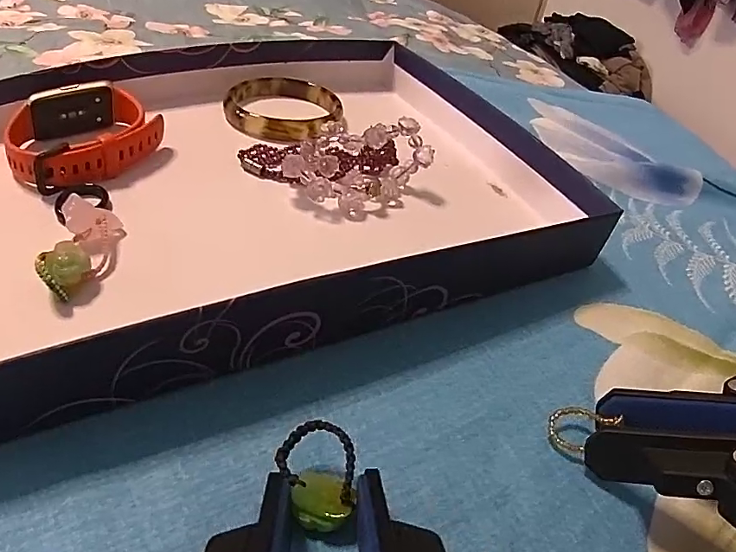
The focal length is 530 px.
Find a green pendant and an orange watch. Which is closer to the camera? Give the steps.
Green pendant: pixel (321, 511), depth ≈ 12.3 cm
Orange watch: pixel (56, 163), depth ≈ 18.4 cm
Comparison: 12.3 < 18.4
Closer: green pendant
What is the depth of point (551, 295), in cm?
20.1
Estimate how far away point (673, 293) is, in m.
0.220
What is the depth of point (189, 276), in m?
0.175
